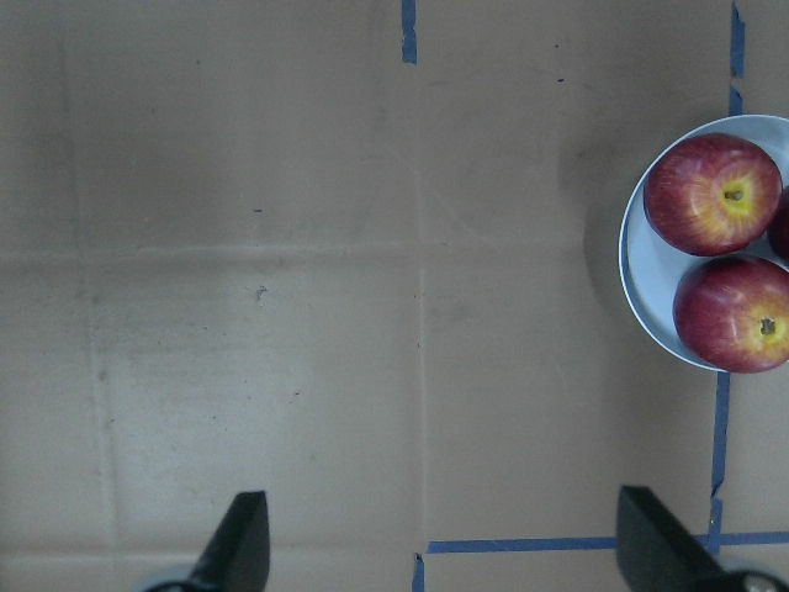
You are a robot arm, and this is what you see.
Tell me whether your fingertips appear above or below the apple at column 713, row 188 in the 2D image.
Below
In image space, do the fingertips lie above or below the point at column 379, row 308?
Below
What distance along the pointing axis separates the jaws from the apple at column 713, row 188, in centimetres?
20.2 cm
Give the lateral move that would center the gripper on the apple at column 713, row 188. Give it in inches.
Right by 7.1 in
